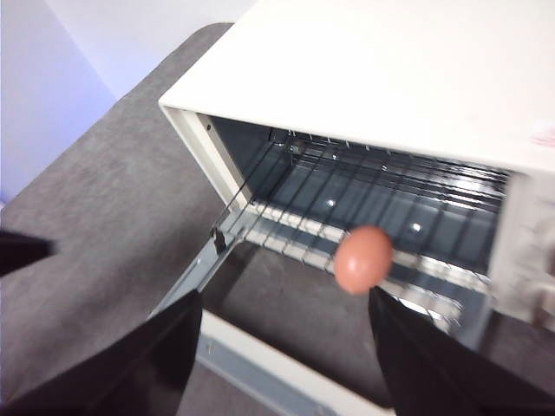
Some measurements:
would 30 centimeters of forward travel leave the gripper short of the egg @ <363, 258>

No.

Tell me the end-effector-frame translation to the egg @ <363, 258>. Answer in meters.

Right 0.062 meters, down 0.077 meters and forward 0.167 meters.

